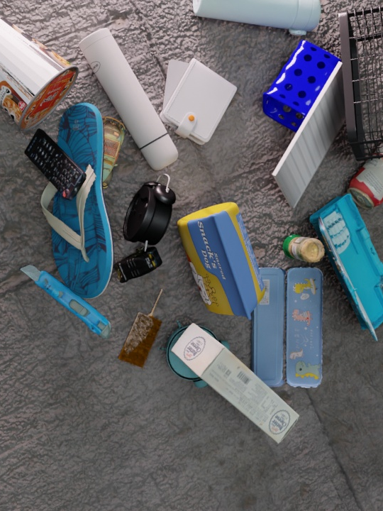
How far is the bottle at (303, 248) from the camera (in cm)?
107.4
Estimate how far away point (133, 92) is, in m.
0.984
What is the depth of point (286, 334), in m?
1.102
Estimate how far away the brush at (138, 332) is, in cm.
105.4
